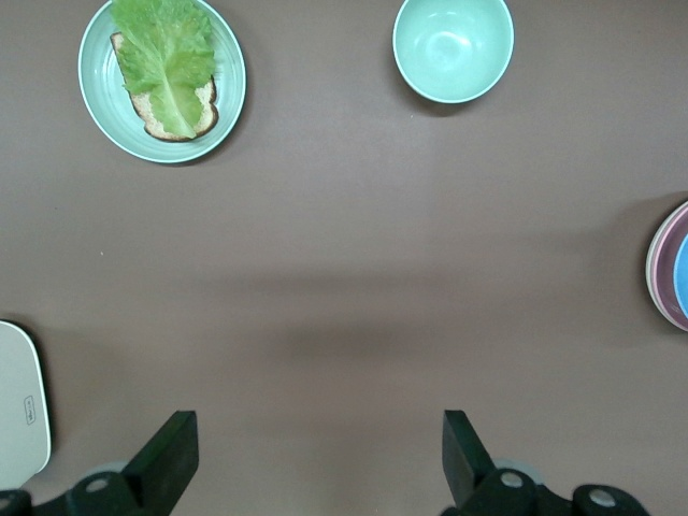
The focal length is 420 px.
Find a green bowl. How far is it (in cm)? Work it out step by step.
Position in the image: (453, 45)
Edges: (393, 51), (511, 51)
Size in the image = 511 - 393 = 118 px
Actual size ≈ 13.1 cm
Depth = focal length × actual size / size in the image = 420 × 13.1 / 118 = 46.6 cm
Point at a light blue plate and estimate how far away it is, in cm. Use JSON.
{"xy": [101, 80], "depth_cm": 50.6}
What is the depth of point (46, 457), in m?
0.585
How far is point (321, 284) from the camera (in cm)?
56.0
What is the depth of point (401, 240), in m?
0.549
